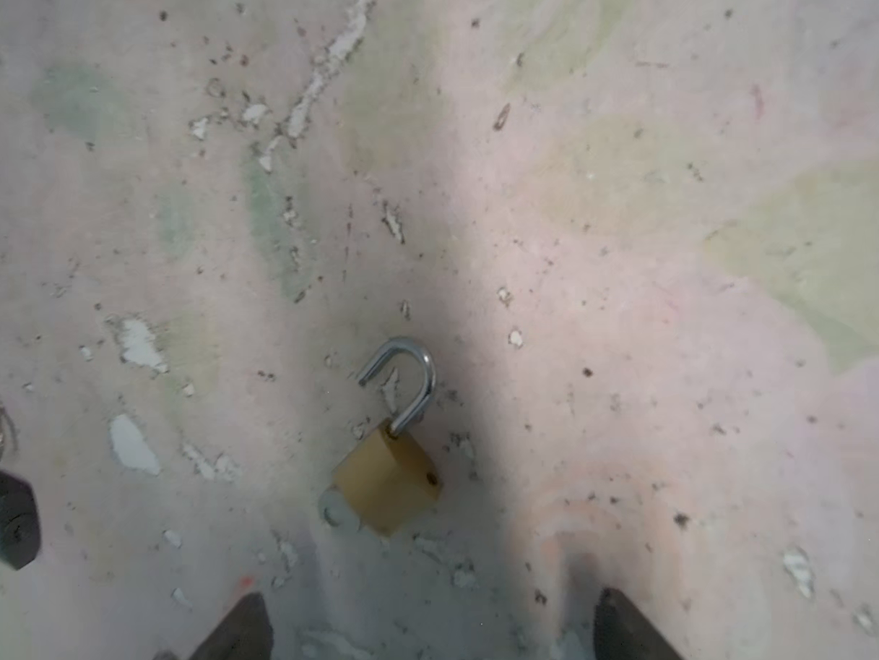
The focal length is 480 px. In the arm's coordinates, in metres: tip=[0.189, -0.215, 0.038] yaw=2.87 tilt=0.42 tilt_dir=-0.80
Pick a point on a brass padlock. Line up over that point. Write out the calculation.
Brass padlock: at (387, 481)
Where the gripper would land: (468, 521)
Error right in the picture ~ -0.017 m
Error up in the picture ~ 0.013 m
Picture right, in the arm's axes = (cos(yaw), sin(yaw)) = (cos(2.87), sin(2.87)) = (-0.963, 0.268)
Picture up, in the arm's axes = (-sin(yaw), cos(yaw)) = (-0.268, -0.963)
Move = error right * picture right + error up * picture up = -0.017 * (-0.963, 0.268) + 0.013 * (-0.268, -0.963) = (0.013, -0.017) m
Goal = tip + move = (0.189, -0.215) + (0.013, -0.017) = (0.202, -0.232) m
Length of the move = sqrt(0.013**2 + (-0.017)**2) = 0.021 m
Lined up to begin with (within 0.02 m)? 0.021 >= 0.02, so no
